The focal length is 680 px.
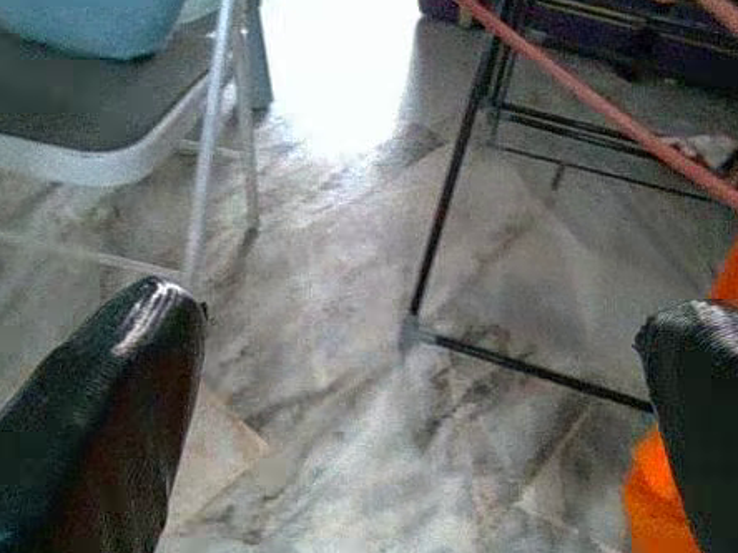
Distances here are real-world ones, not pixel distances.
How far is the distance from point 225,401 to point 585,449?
1.809 ft

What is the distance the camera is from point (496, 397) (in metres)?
1.07

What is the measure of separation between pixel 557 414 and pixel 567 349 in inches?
5.63

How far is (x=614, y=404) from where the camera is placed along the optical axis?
3.570 feet

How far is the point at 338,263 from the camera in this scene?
48.98 inches

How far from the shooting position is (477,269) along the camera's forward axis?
1.28m

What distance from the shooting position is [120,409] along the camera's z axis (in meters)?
0.07

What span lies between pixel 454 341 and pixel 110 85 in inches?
24.71

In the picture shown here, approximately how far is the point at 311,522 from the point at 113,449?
874mm

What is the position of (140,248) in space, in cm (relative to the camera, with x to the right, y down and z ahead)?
(-40.5, -5.0, 119.6)

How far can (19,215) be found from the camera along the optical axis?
1216 millimetres

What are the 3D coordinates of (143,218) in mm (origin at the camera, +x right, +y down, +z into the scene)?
(-418, -108, 1253)

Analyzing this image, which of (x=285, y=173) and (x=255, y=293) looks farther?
(x=285, y=173)

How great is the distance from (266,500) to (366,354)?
0.30 metres

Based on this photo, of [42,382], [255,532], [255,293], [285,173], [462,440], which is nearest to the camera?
[42,382]

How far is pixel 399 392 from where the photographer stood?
3.453ft

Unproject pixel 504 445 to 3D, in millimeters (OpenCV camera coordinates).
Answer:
(205, 255, 1008)

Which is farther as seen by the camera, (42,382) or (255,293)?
(255,293)

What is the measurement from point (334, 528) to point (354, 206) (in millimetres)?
676

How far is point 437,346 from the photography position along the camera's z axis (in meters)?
1.11

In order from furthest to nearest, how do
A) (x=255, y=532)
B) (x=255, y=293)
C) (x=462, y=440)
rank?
1. (x=255, y=293)
2. (x=462, y=440)
3. (x=255, y=532)

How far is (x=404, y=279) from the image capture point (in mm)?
1233

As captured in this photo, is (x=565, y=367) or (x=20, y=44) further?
(x=565, y=367)
